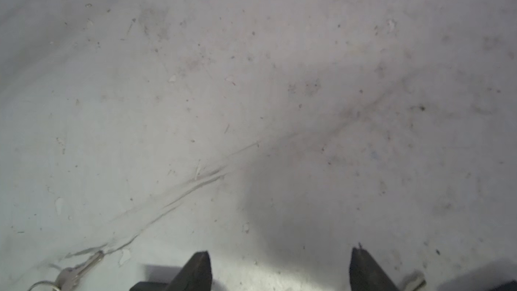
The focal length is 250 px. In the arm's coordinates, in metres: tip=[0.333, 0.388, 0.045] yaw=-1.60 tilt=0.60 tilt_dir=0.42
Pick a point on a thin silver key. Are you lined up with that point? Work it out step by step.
Thin silver key: at (68, 278)
Where the gripper would land if lowered vertically: (289, 238)
Gap right in the image: about -0.135 m
Gap up in the image: about -0.033 m
Image right, in the arm's axes = (cos(yaw), sin(yaw)) = (cos(-1.60), sin(-1.60)) = (-0.029, -1.000)
Image up, in the arm's axes = (-sin(yaw), cos(yaw)) = (1.000, -0.029)
Move = gap right * image right + gap up * image up = -0.135 * (-0.029, -1.000) + (-0.033) * (1.000, -0.029) = (-0.029, 0.136) m
New position = tip + move = (0.333, 0.388) + (-0.029, 0.136) = (0.304, 0.524) m
Length of the move = sqrt((-0.029)^2 + 0.136^2) = 0.139 m
Lined up (within 0.02 m)? 0.139 >= 0.02, so no
